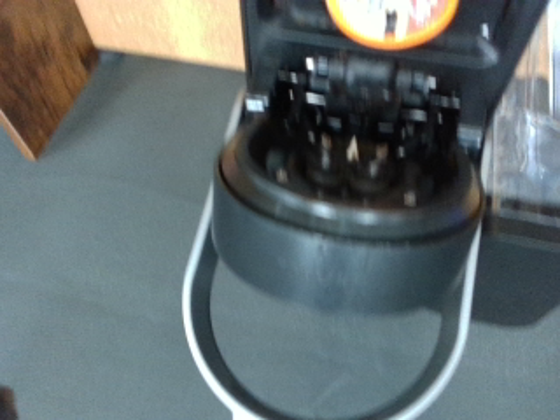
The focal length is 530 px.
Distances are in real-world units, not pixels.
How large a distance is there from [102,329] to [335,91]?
1.094 feet

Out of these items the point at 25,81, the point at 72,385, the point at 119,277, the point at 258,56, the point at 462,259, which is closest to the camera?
the point at 462,259

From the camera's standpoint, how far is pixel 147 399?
0.437m

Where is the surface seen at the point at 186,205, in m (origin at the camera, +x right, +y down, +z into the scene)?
(-0.104, -0.003, 0.539)

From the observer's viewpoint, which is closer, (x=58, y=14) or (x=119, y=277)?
(x=119, y=277)

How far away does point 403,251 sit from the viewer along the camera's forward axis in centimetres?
17.1

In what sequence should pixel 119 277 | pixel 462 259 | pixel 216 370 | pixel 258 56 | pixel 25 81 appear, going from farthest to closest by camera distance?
pixel 25 81 → pixel 119 277 → pixel 258 56 → pixel 216 370 → pixel 462 259

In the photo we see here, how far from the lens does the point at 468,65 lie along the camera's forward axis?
23.0 cm

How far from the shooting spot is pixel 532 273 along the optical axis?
0.299 meters

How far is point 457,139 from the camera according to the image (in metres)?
0.235

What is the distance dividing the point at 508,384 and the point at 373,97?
316mm

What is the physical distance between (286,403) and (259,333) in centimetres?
6.4

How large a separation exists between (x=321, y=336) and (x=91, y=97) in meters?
0.395

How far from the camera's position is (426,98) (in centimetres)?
24.6

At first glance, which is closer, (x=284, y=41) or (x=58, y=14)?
(x=284, y=41)

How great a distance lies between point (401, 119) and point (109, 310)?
1.100ft

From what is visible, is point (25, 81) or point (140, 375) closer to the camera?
point (140, 375)

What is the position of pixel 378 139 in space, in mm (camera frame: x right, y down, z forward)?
(40, -31, 238)

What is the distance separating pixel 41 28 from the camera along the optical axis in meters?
0.567

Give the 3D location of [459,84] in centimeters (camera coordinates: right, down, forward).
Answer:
(7.6, -5.5, 24.0)

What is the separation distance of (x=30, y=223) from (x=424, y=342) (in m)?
0.391

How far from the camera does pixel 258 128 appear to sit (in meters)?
0.226

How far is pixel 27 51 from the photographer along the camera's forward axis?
553mm
